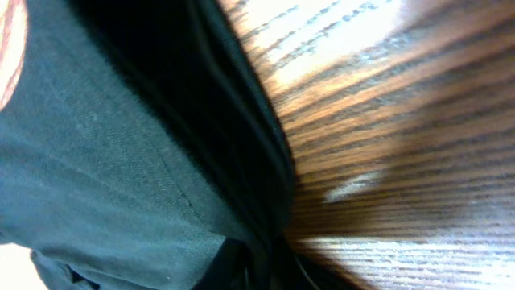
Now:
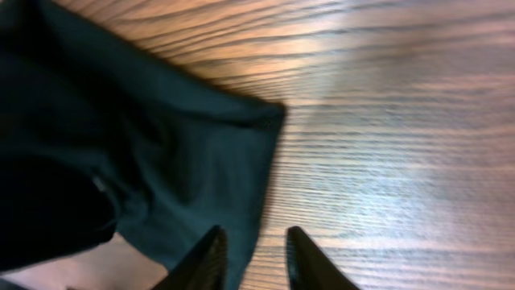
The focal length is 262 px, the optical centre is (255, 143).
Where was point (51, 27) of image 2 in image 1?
out of view
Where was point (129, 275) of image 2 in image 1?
out of view
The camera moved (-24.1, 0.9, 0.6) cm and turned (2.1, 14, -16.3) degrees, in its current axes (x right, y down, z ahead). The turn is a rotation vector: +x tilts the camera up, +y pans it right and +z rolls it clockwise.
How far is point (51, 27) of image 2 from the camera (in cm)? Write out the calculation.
Same point in image 1: out of view, so can't triangulate
Depth: about 20.0 cm
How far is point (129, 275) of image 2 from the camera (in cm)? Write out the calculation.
Same point in image 1: out of view, so can't triangulate
Depth: about 34.3 cm
